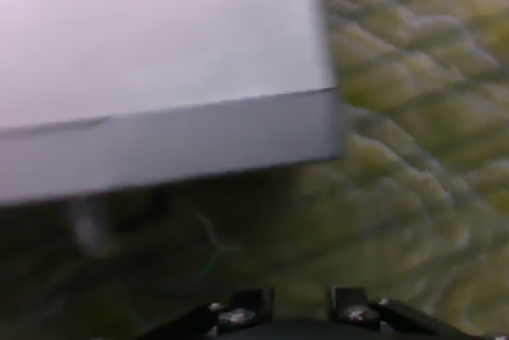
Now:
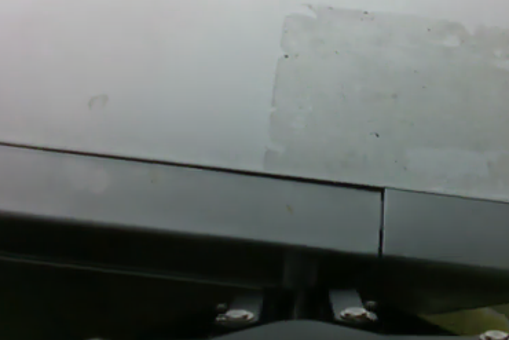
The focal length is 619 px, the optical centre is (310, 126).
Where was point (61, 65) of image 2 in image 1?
out of view
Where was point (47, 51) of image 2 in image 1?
out of view
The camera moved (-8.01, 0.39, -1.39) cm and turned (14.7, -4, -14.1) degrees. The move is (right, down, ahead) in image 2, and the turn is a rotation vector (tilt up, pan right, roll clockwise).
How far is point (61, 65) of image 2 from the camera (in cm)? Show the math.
In image 1: out of view, so can't triangulate
Depth ≈ 23.0 cm
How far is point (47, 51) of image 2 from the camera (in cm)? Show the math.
In image 1: out of view, so can't triangulate
Depth ≈ 23.1 cm
